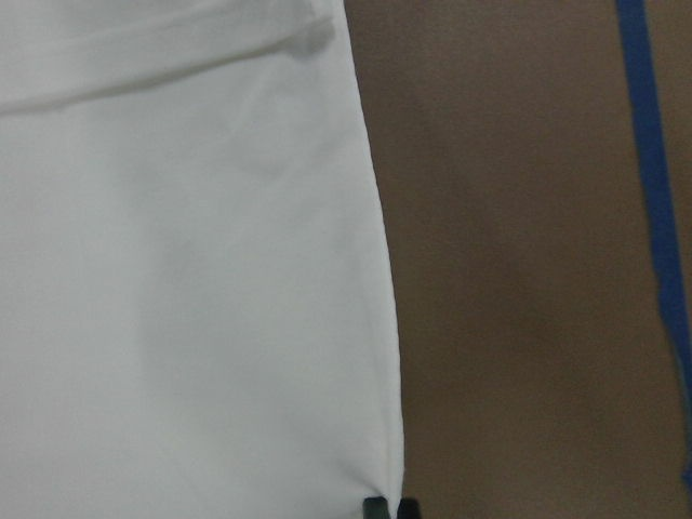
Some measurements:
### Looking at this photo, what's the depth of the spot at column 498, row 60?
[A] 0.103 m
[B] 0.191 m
[B] 0.191 m

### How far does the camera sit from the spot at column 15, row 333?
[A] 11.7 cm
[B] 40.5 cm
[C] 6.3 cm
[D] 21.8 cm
[D] 21.8 cm

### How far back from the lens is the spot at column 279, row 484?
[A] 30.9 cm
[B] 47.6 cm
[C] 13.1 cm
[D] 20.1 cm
[D] 20.1 cm

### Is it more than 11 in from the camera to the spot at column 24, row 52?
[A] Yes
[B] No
[B] No

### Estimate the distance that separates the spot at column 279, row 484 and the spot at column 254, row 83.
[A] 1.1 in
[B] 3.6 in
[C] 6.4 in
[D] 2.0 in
[C] 6.4 in

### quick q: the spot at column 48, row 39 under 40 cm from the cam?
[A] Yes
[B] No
[A] Yes

